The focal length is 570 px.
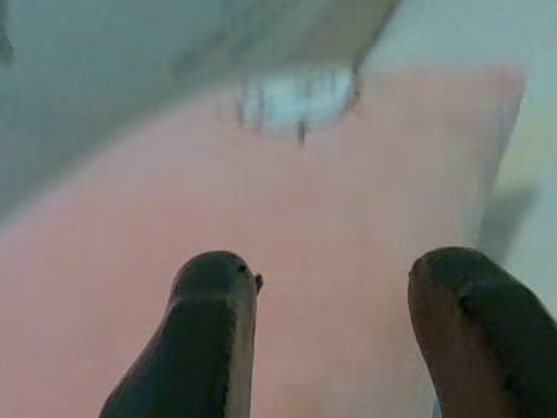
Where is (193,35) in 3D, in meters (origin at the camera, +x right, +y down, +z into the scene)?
(-0.073, -0.148, 0.496)

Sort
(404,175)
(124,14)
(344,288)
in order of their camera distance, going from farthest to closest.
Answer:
(124,14), (404,175), (344,288)

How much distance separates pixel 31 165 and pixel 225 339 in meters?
0.318

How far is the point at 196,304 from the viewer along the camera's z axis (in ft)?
0.253

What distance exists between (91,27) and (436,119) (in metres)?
0.262

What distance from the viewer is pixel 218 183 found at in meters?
0.295

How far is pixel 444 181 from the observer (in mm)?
266

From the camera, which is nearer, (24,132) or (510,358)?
(510,358)

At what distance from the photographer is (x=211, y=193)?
0.944ft

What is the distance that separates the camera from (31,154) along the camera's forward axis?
35.4 cm

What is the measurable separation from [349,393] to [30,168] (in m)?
0.256

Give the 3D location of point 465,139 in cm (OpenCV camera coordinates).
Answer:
(9.6, -3.6, 29.0)

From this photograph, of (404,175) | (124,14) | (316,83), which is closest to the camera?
(404,175)

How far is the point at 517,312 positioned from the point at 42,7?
401 mm

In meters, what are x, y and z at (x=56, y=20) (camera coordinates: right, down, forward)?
(-0.152, -0.129, 0.398)

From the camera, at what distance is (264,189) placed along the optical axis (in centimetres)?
28.1

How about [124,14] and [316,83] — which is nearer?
[316,83]

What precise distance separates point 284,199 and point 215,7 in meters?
0.318

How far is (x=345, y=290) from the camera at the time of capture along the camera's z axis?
0.215m

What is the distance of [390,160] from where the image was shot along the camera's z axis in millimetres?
281

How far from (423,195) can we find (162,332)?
20.6cm

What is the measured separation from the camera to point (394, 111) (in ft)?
1.022

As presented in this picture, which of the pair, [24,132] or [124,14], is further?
[124,14]
